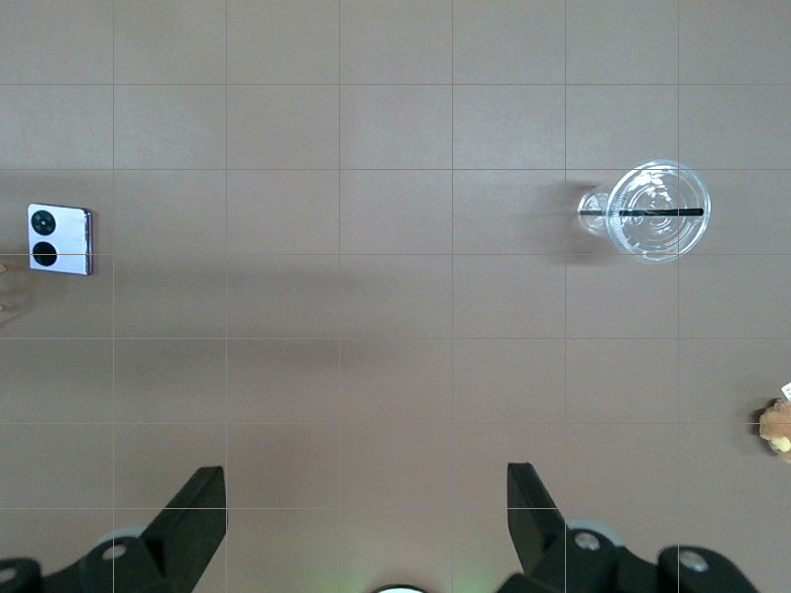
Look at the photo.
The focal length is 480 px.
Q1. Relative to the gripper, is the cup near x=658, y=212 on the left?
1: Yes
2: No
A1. 2

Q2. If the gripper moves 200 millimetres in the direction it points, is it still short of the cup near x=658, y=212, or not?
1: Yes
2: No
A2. 1

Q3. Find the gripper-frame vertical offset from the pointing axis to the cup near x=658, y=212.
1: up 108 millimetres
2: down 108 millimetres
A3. 1

